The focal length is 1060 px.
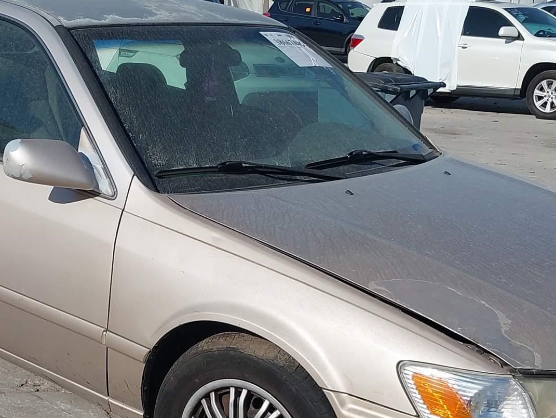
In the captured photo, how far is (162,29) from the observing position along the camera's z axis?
13.5ft

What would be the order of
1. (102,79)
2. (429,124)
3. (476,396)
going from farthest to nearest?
(429,124)
(102,79)
(476,396)

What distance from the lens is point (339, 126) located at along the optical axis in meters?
4.25

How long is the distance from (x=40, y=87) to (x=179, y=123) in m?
0.53

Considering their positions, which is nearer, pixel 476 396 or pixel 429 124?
pixel 476 396

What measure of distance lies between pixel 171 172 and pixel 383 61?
13591mm

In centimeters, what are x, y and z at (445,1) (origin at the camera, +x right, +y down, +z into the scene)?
(253, -312, 1655)

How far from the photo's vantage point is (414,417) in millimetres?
2770

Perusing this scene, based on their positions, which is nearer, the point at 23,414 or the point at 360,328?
the point at 360,328

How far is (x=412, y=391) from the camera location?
9.11 feet

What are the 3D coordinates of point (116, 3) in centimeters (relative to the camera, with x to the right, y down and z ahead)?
(-65, -82, 431)

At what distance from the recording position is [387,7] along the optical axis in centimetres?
1728

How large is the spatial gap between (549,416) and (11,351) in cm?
203

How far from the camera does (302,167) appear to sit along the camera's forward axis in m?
3.84

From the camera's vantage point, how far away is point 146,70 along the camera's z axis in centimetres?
387

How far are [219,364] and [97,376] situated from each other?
63cm

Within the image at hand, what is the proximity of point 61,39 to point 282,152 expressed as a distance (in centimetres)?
88

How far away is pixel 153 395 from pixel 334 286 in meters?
0.83

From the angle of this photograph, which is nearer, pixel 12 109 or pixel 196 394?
pixel 196 394

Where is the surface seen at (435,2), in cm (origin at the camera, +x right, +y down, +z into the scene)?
(239, -312, 1659)

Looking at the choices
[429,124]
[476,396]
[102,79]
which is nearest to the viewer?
[476,396]

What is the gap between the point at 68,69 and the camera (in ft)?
12.3

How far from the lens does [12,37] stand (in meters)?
4.01
